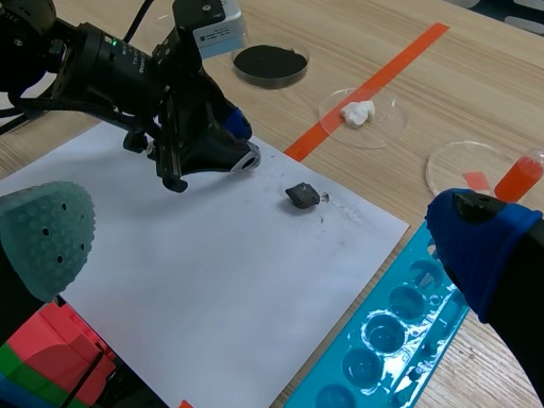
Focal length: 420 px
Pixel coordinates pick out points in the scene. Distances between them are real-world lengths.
The Euclidean distance from the spot at (x=79, y=65) to the spot at (x=205, y=204) measures 14.8 centimeters.
From the camera's viewpoint, the farther of the spot at (x=205, y=204) and the spot at (x=187, y=32) is the spot at (x=205, y=204).
Comparing the spot at (x=441, y=62) with the spot at (x=79, y=65), the object at greater depth is the spot at (x=441, y=62).
The spot at (x=74, y=309) appears at a camera distance of 30.8 centimeters.
When the spot at (x=124, y=68) and the spot at (x=507, y=237) are compared by distance to the camera, the closer is the spot at (x=507, y=237).
The Euclidean distance from the spot at (x=74, y=309) to the spot at (x=187, y=32) measures 20.9 centimeters.
